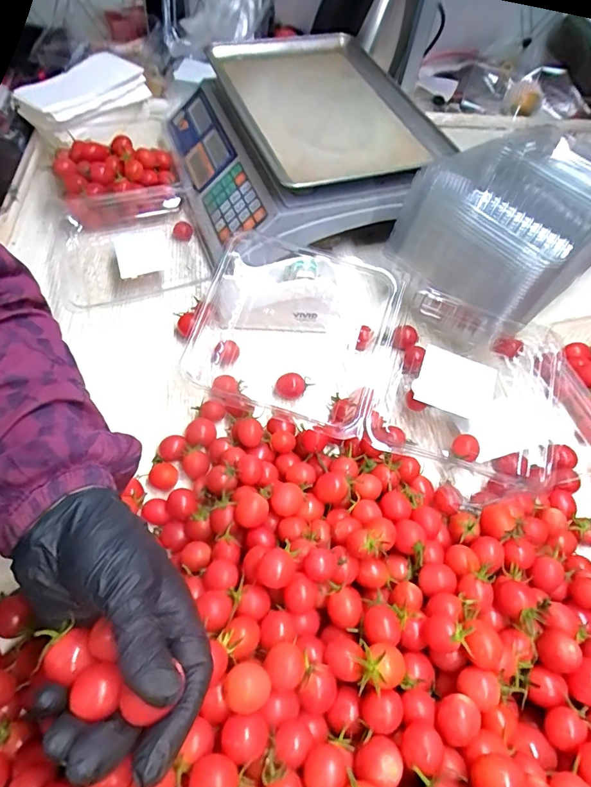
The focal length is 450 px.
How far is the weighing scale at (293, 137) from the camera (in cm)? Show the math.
Opposite edges: (192, 220), (455, 146)
Actual span ~ 38.4 cm
Apparent span = sqrt((455 - 192)**2 + (220 - 146)**2) = 273 px
Distance from the camera = focal length * actual span / apparent span = 450 * 38.4 / 273 = 63.3 cm
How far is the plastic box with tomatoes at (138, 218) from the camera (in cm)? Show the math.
Opposite edges: (123, 135), (123, 303)
Actual span ~ 22.3 cm
Apparent span = 303 - 135 = 168 px
Distance from the camera = focal length * actual span / apparent span = 450 * 22.3 / 168 = 59.7 cm
